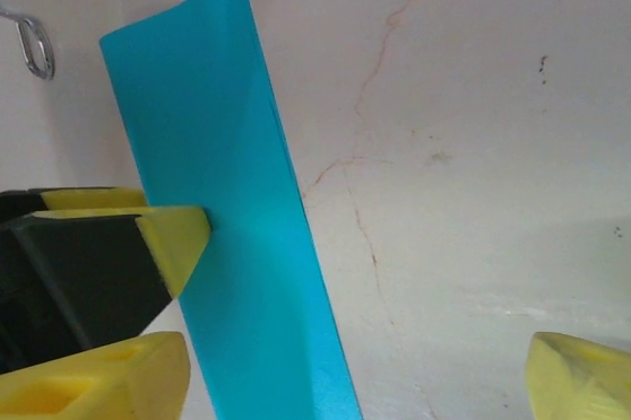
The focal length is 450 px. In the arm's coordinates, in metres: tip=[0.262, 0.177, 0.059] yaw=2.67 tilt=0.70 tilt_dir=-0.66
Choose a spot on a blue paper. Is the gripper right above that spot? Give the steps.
Blue paper: at (187, 67)
Where the gripper would land: (463, 269)
Offset right in the image ≈ -0.134 m
Offset up in the image ≈ 0.051 m
Image right, in the arm's axes = (cos(yaw), sin(yaw)) = (cos(2.67), sin(2.67)) = (-0.891, 0.454)
Image up, in the arm's axes = (-sin(yaw), cos(yaw)) = (-0.454, -0.891)
Move = offset right × image right + offset up × image up = -0.134 × (-0.891, 0.454) + 0.051 × (-0.454, -0.891) = (0.096, -0.106) m
Target = tip + move = (0.262, 0.177) + (0.096, -0.106) = (0.358, 0.071) m
Distance to move = √(0.096² + (-0.106)²) = 0.143 m
Lined up (within 0.02 m)? 0.143 ≥ 0.02, so no
